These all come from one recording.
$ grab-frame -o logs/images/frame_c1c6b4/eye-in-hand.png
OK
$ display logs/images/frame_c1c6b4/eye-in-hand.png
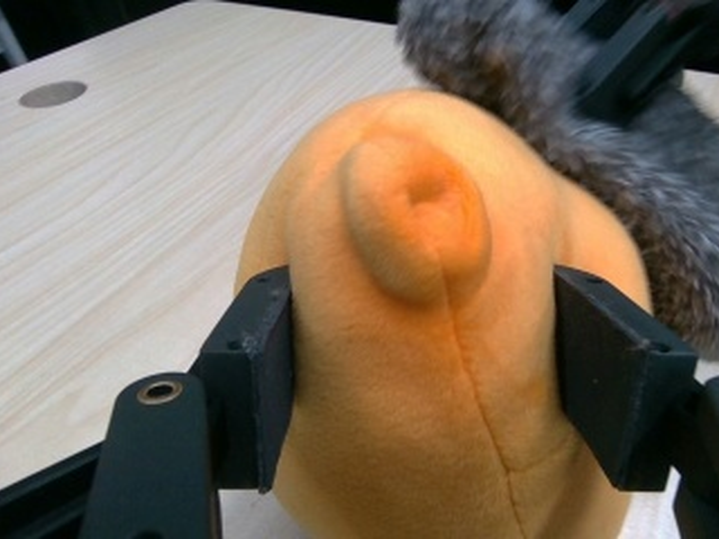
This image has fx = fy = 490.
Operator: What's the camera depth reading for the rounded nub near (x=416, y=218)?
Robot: around 3.0 in
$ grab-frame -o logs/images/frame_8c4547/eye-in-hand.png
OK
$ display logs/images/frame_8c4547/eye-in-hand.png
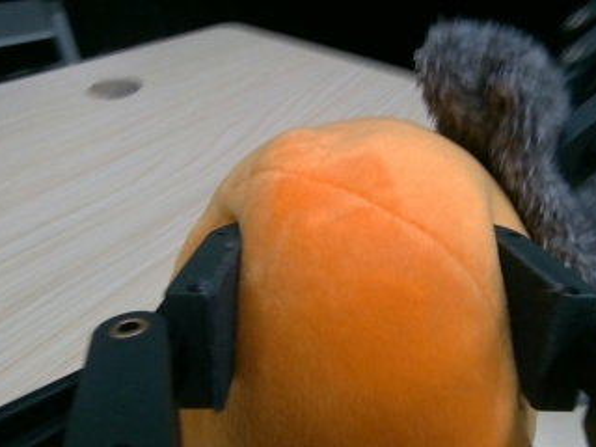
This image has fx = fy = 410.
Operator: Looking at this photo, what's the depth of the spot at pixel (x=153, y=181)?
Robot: around 11.9 in
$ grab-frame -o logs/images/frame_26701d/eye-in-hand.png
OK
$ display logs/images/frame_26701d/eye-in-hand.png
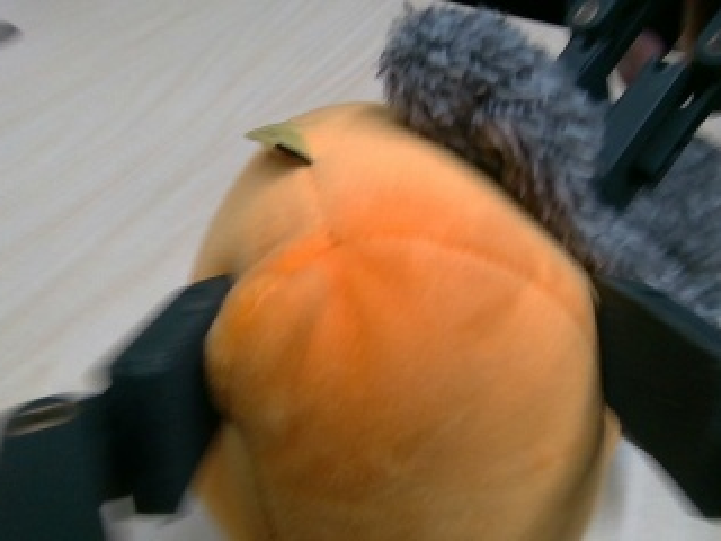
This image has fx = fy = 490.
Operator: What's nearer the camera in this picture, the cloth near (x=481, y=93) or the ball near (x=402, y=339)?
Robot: the ball
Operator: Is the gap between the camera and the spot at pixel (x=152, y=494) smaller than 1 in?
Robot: no
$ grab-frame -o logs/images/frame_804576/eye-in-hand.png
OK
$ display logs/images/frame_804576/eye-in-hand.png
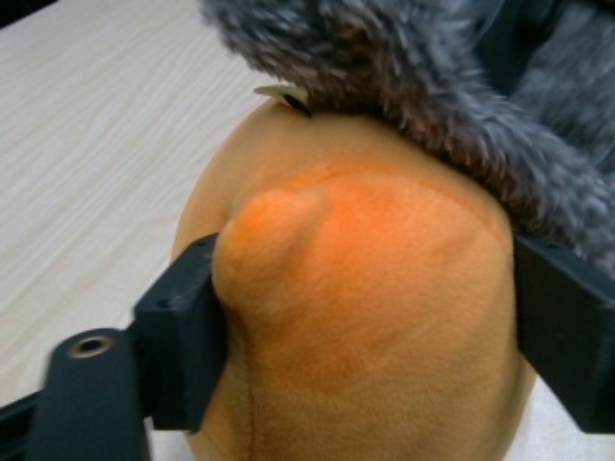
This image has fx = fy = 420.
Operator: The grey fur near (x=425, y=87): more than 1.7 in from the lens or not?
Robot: yes
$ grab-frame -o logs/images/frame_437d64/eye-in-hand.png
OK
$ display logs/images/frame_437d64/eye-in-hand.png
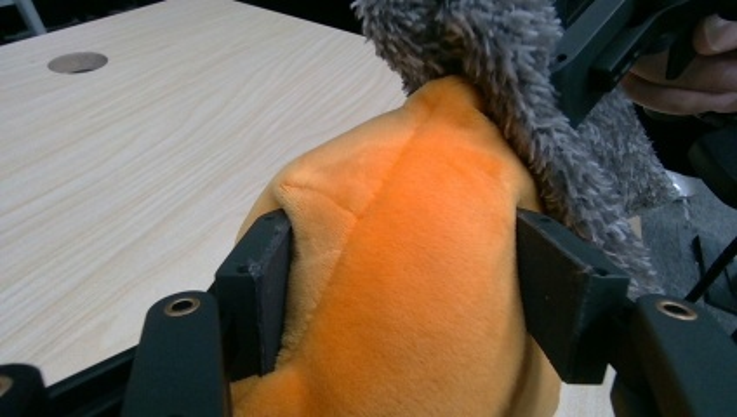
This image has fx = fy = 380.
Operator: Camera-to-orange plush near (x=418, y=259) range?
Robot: around 3.0 in
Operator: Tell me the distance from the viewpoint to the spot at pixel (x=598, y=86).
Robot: around 3.9 in
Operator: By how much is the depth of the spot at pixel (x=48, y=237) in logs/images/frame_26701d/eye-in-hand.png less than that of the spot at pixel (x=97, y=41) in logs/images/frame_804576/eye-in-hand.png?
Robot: 7.7 in
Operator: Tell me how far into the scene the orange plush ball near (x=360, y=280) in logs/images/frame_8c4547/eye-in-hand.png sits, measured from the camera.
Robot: around 2.8 in
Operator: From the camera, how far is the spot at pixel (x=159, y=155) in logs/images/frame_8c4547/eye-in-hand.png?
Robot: around 12.9 in
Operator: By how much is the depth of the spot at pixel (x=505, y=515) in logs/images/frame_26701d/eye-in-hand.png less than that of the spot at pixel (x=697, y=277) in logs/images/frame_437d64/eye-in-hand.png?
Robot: 40.8 in
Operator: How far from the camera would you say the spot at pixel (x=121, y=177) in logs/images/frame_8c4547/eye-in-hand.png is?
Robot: around 12.0 in
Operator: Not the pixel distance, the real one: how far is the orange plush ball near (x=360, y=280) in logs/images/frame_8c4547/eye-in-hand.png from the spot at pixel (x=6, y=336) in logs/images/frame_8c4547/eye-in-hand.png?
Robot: around 8.1 in
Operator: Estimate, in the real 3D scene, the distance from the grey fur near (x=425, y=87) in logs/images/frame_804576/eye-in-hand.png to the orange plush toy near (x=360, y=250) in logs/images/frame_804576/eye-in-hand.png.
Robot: around 1.4 in
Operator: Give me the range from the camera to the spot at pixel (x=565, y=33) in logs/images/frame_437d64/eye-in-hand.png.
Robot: around 3.9 in
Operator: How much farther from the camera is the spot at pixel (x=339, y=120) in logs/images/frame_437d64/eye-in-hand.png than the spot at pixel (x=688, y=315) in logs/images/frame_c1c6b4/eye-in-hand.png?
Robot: 8.2 in
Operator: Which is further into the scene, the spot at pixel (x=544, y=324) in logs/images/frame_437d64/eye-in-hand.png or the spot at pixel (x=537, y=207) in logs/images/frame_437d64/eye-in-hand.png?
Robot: the spot at pixel (x=537, y=207) in logs/images/frame_437d64/eye-in-hand.png
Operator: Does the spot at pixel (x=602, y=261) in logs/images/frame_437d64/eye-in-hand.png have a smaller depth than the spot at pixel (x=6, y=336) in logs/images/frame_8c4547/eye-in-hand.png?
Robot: yes
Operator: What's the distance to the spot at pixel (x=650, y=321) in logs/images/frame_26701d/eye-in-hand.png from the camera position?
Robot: around 2.9 in
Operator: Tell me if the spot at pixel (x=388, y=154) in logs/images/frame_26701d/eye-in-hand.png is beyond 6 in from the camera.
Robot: no
